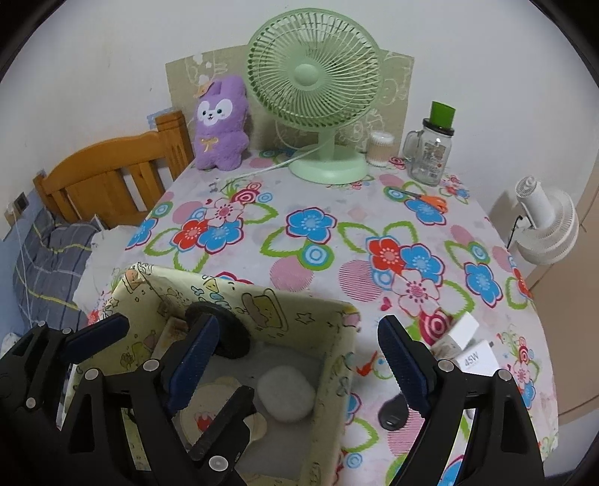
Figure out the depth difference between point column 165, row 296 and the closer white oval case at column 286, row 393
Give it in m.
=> approximately 0.027m
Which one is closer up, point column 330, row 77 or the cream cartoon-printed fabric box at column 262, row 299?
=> the cream cartoon-printed fabric box at column 262, row 299
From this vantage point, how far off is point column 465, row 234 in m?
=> approximately 0.334m
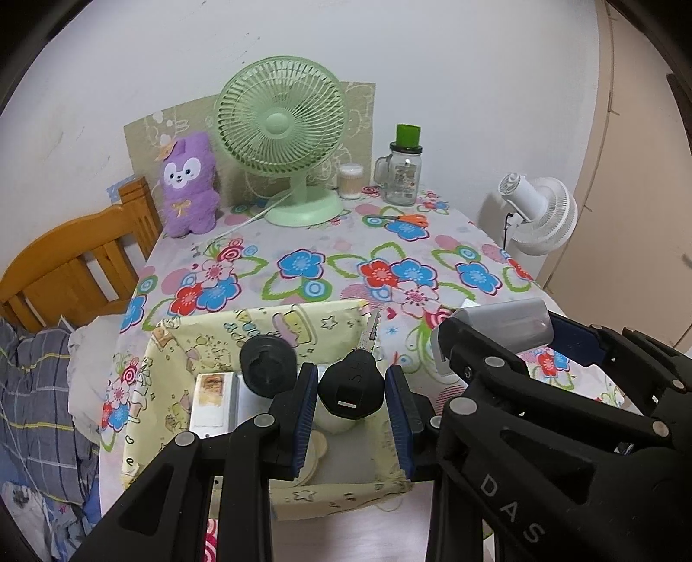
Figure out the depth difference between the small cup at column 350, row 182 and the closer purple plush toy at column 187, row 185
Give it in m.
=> approximately 0.143m
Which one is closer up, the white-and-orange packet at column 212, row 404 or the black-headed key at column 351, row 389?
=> the black-headed key
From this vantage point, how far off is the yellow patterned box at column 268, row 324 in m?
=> approximately 0.219m
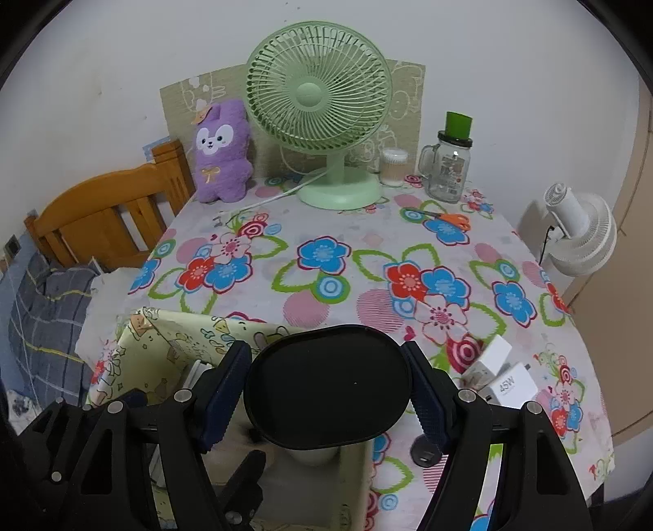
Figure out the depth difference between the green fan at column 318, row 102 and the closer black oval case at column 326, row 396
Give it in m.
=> approximately 0.174m
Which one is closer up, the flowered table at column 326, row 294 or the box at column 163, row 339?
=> the box
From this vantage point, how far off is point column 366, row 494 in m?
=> approximately 0.092m
